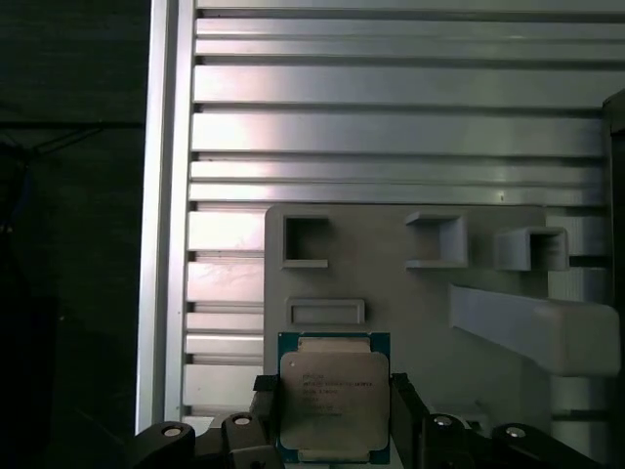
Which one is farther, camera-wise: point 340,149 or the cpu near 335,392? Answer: point 340,149
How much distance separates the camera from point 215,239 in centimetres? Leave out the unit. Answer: 30.7
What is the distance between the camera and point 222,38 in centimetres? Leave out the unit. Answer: 31.8
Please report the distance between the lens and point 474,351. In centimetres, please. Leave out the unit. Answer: 29.3
